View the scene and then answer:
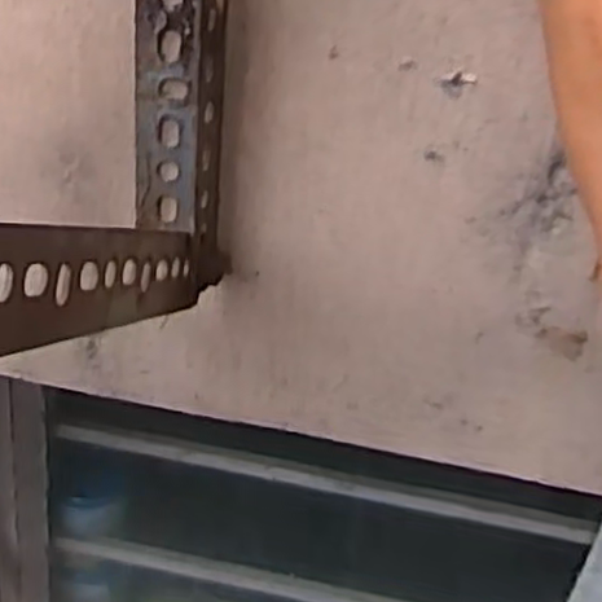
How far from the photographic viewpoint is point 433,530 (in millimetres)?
649

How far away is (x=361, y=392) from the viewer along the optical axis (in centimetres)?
45.9

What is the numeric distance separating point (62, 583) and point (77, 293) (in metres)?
0.54

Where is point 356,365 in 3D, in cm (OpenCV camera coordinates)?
(2.5, 3.1, 45.0)

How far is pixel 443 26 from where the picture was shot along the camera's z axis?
1.175 ft

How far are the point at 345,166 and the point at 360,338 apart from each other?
89 mm

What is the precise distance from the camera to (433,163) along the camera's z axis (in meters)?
0.39

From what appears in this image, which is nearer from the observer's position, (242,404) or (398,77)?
(398,77)

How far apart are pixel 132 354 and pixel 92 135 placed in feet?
0.39

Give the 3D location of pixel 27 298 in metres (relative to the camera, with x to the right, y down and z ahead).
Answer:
(-0.073, -0.001, 0.234)

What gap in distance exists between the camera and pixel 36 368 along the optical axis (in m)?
0.48

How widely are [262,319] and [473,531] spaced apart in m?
0.27

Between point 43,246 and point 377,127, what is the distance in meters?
0.18

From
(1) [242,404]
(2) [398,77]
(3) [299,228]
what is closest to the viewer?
(2) [398,77]

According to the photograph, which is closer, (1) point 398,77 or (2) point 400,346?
(1) point 398,77

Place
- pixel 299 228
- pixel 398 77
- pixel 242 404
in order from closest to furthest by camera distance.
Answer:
pixel 398 77 < pixel 299 228 < pixel 242 404

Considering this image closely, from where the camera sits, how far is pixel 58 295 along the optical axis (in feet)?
0.83

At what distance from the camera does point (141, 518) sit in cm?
68.9

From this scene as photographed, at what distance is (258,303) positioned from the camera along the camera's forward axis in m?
0.44

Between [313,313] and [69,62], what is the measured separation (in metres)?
0.16

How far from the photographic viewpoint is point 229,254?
423 millimetres

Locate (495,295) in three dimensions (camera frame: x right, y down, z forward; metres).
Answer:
(0.084, -0.003, 0.421)
